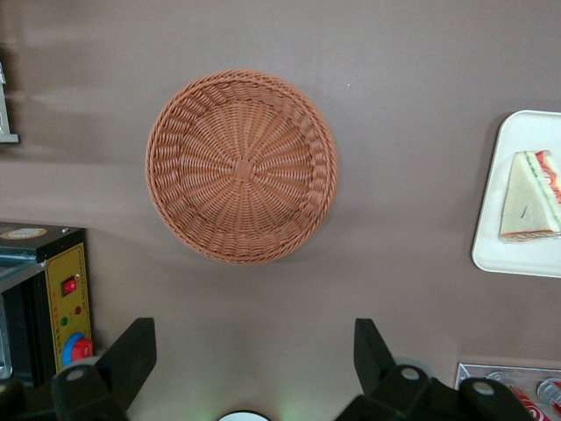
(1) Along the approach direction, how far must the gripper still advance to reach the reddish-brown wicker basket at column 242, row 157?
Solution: That'd be 40.6 cm.
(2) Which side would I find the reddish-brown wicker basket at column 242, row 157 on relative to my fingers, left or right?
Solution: Confirmed: left.
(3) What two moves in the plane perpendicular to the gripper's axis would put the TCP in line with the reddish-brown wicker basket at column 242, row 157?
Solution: It's 5.1 cm left and 8.0 cm up in the gripper's frame.
